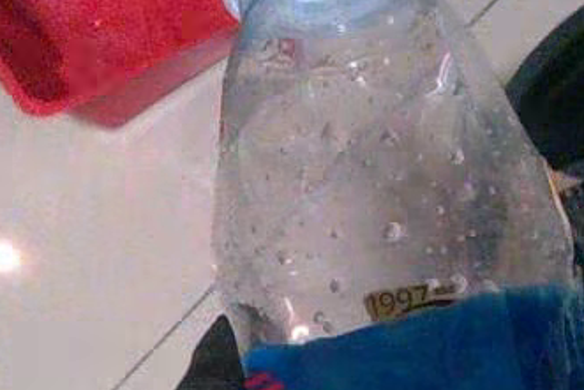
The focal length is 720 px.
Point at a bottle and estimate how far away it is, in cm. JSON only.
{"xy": [399, 288], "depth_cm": 7.5}
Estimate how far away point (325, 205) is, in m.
0.081
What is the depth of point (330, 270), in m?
0.077
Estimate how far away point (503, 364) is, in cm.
7.2
